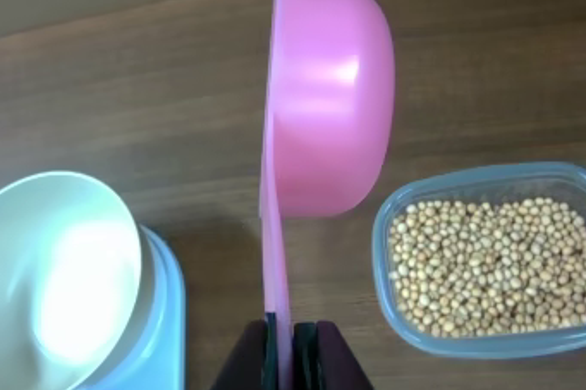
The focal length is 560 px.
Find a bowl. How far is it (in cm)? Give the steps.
Location: (545, 179)
Endpoints: (496, 165), (518, 356)
Size in the image = sqrt((518 - 496)^2 + (356 - 165)^2) = 192 px
Real size: about 12.2 cm
Depth = focal length * real size / size in the image = 560 * 12.2 / 192 = 35.6 cm
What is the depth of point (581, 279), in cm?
37.0
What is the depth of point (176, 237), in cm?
49.3
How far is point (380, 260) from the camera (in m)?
0.37
